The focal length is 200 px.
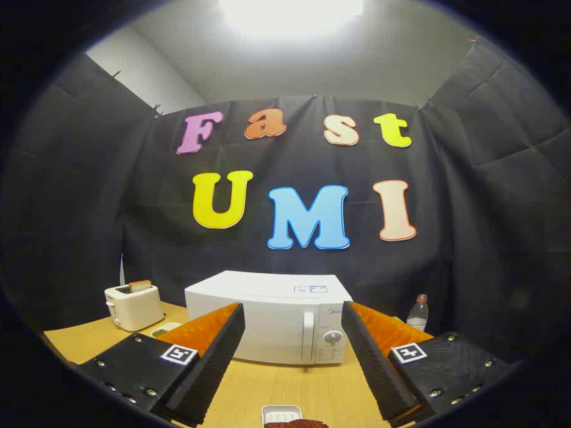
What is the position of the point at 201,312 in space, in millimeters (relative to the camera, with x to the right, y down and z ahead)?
(-201, 261, 396)

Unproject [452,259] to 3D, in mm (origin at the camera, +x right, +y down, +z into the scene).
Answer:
(692, 205, 613)

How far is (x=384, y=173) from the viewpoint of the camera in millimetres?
819

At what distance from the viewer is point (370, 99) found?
3.184 ft

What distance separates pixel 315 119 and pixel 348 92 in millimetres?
1355

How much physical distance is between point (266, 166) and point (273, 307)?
0.728 metres

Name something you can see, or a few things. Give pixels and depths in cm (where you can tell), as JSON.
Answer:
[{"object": "small white tray", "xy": [277, 415]}, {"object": "bottle", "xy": [418, 312], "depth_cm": 37.7}, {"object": "wooden table", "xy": [297, 387]}, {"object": "toaster", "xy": [133, 305], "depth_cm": 45.9}, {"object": "white microwave", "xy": [269, 316], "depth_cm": 37.6}]

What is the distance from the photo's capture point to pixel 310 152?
0.907 metres

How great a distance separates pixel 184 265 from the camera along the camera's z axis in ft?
2.800

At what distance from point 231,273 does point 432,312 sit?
32.83 inches

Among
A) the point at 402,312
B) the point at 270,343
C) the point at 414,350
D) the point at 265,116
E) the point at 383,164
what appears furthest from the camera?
the point at 265,116

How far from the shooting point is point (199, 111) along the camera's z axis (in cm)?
106.1

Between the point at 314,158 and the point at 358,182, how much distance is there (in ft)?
0.778

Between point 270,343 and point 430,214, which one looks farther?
point 430,214

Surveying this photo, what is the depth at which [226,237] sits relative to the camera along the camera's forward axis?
2.866ft

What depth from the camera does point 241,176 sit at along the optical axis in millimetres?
932

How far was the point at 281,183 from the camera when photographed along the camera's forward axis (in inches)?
34.98

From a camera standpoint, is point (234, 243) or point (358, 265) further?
point (234, 243)
